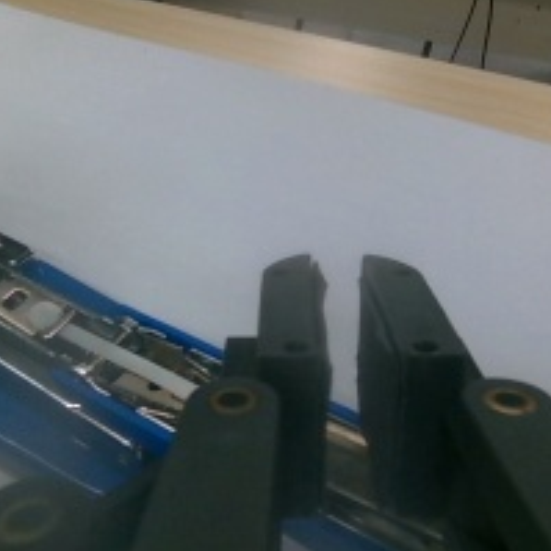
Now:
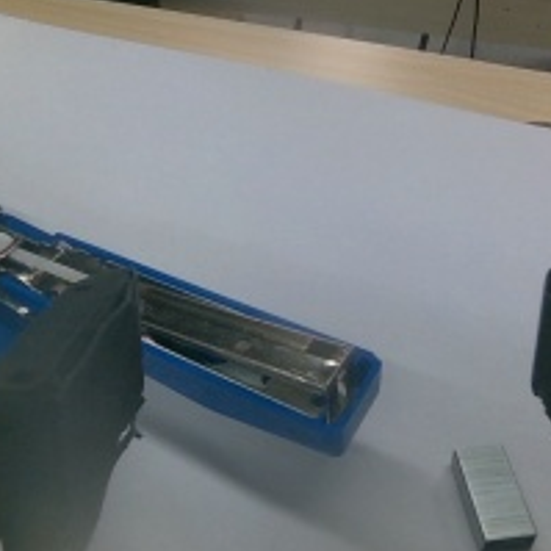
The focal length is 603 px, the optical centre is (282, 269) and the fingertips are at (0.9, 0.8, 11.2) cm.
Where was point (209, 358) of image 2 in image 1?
[349, 511]
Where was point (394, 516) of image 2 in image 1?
out of view
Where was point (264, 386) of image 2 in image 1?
out of view
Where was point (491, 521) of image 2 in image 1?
out of view
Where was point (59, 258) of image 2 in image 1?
[125, 341]
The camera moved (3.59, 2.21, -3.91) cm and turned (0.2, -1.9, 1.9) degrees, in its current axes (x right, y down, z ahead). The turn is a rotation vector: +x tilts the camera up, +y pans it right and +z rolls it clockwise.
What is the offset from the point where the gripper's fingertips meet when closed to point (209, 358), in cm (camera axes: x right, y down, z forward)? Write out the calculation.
Match in image 1: (349, 511)
Lens distortion: small
Without the rotation = (349, 511) rotated by (-0.2, 1.9, -1.9) degrees = (378, 512)
Shift in x = 378 - 209 = 169 px
Pixels from centre = 378 - 282 = 96 px
Depth = (focal length × move right - pixels from centre × move ahead) / shift = (603 × 3.59 - 96 × (-3.91)) / 169 = (2164.77 - (-375.36)) / 169 = 2540.13 / 169 = 15.0 cm
Right of the camera = (x - centre x) × depth / focal length = (209 - 282) × 15.0 / 603 = -1.8 cm
Down from the camera = (y - centre y) × depth / focal length = (358 - 269) × 15.0 / 603 = 2.2 cm
From the fingertips = (right, down, depth) - fingertips = (-1.8, 2.2, 15.0) - (0.9, 0.8, 11.2) = (-2.7, 1.4, 3.8) cm
Would the fingertips close on that exact spot? no
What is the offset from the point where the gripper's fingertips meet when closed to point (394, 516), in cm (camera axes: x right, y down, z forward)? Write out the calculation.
Match in image 1: out of view, so can't triangulate
Estimated depth ≈ 14.9 cm
Right of the camera = (x - centre x) × depth / focal length = (394 - 282) × 14.9 / 603 = 2.8 cm
Down from the camera = (y - centre y) × depth / focal length = (516 - 269) × 14.9 / 603 = 6.1 cm
From the fingertips = (right, down, depth) - fingertips = (2.8, 6.1, 14.9) - (0.9, 0.8, 11.2) = (1.9, 5.3, 3.7) cm
Would the fingertips close on that exact spot? no
